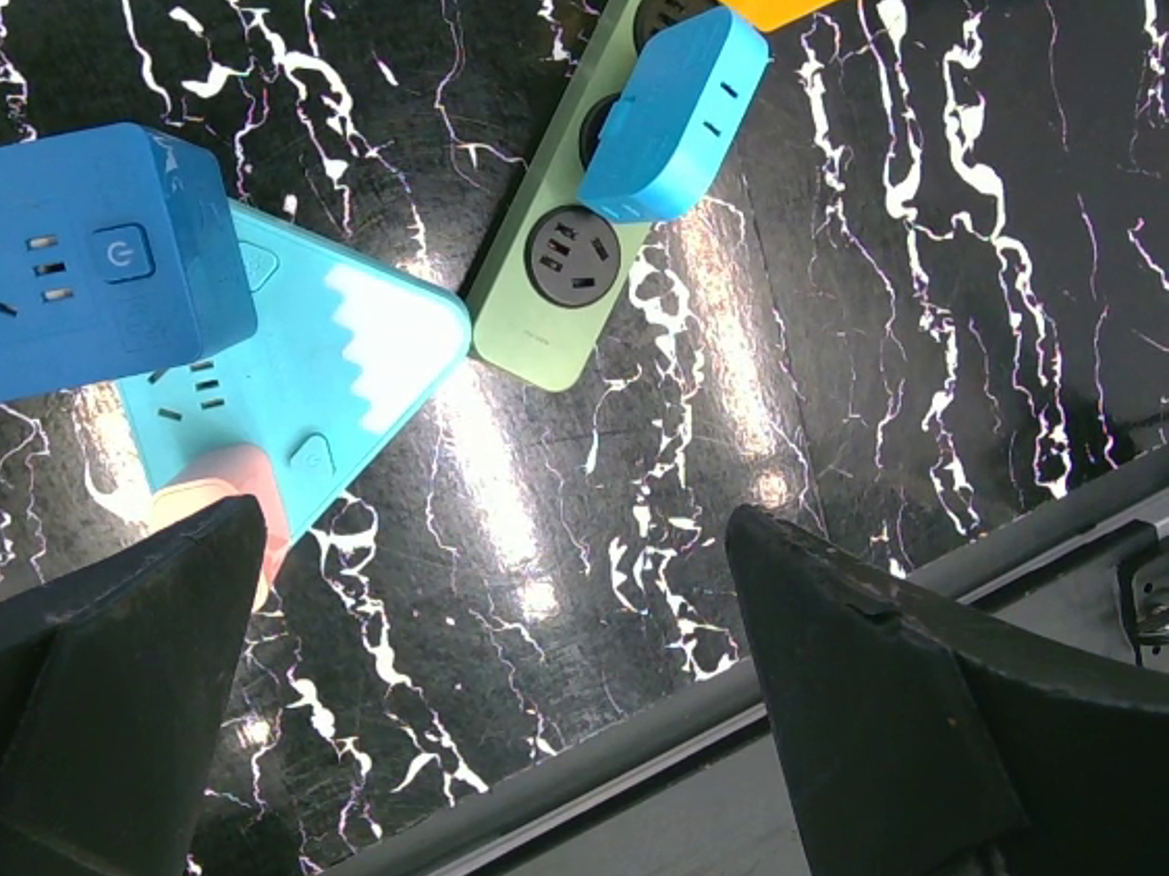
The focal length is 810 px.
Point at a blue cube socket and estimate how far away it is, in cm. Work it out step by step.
Pixel: (82, 248)
Edge pixels: (57, 136), (108, 379)
Apparent size = √((108 - 57)² + (379 - 136)²) = 248 px
Actual size ≈ 5.8 cm
Depth = focal length × actual size / apparent size = 810 × 5.8 / 248 = 18.9 cm
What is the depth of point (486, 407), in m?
0.325
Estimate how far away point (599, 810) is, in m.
0.375
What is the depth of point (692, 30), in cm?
25.1
